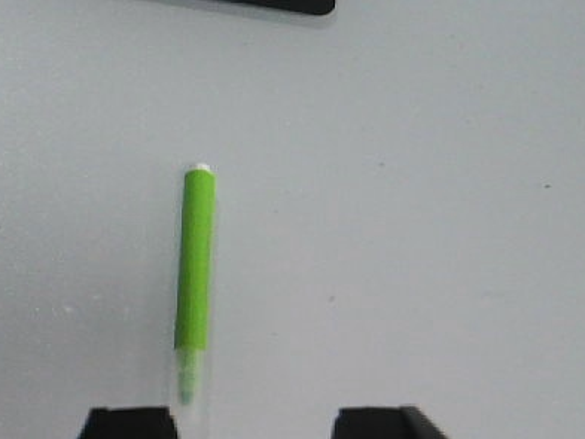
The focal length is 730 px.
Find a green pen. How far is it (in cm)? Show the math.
Pixel: (198, 218)
Endpoints: (187, 431), (199, 164)
Size in the image = √((199 - 187)² + (431 - 164)²) = 267 px
Physical size ≈ 13.7 cm
Distance = focal length × physical size / size in the image = 730 × 13.7 / 267 = 37.5 cm
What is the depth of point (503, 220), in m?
0.41
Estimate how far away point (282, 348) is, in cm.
36.7
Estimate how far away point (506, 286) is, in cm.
39.6
